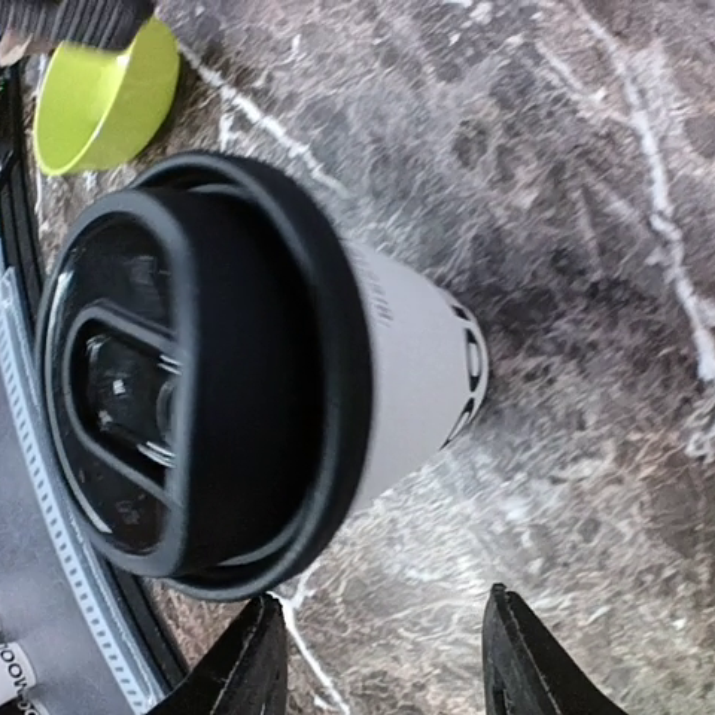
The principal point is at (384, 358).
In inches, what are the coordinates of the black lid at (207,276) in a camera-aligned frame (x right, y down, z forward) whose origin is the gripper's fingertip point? (-1.0, -2.5, -1.0)
